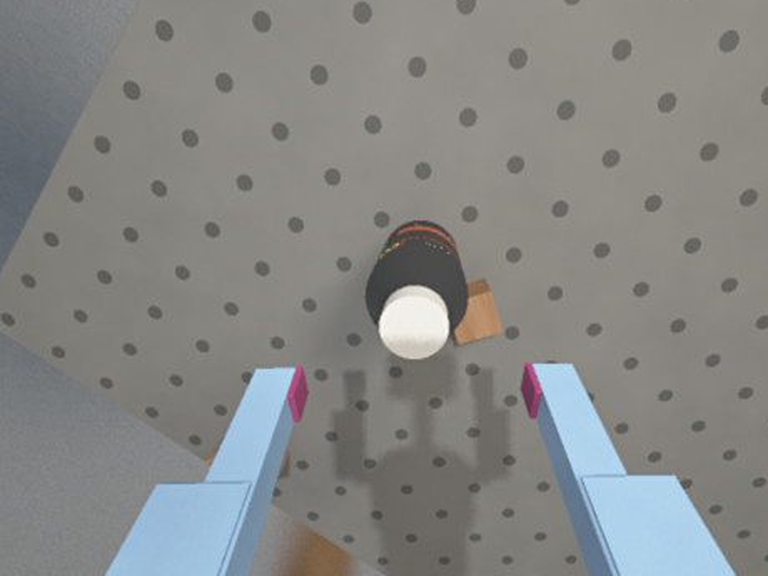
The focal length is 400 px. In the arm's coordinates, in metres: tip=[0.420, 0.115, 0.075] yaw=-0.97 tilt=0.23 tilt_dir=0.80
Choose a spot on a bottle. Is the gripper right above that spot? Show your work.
Bottle: pixel (416, 281)
Where the gripper would land: (417, 334)
Offset right in the picture ≈ -0.001 m
Offset up in the picture ≈ 0.019 m
Picture right, in the arm's axes = (cos(yaw), sin(yaw)) = (cos(-0.97), sin(-0.97)) = (0.565, -0.825)
Picture up, in the arm's axes = (-sin(yaw), cos(yaw)) = (0.825, 0.565)
Move = offset right · picture right + offset up · picture up = -0.001 · (0.565, -0.825) + 0.019 · (0.825, 0.565) = (0.015, 0.012) m
Goal = tip + move = (0.420, 0.115) + (0.015, 0.012) = (0.435, 0.127) m
Distance to move = √(0.015² + 0.012²) = 0.019 m
Lined up (within 0.02 m)? 0.019 < 0.02, so yes
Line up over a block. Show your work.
Block: pixel (478, 314)
Where the gripper would land: (417, 334)
Offset right in the picture ≈ 0.037 m
Offset up in the picture ≈ -0.028 m, after correcting for the viewing angle (in raw pixels, the point is above the landing spot)
Picture right, in the arm's axes = (cos(yaw), sin(yaw)) = (cos(-0.97), sin(-0.97)) = (0.565, -0.825)
Picture up, in the arm's axes = (-sin(yaw), cos(yaw)) = (0.825, 0.565)
Move = offset right · picture right + offset up · picture up = 0.037 · (0.565, -0.825) + (-0.028) · (0.825, 0.565) = (-0.002, -0.046) m
Goal = tip + move = (0.420, 0.115) + (-0.002, -0.046) = (0.418, 0.069) m
Distance to move = √((-0.002)² + (-0.046)²) = 0.046 m
Lined up already (within 0.02 m)? 0.046 ≥ 0.02, so no
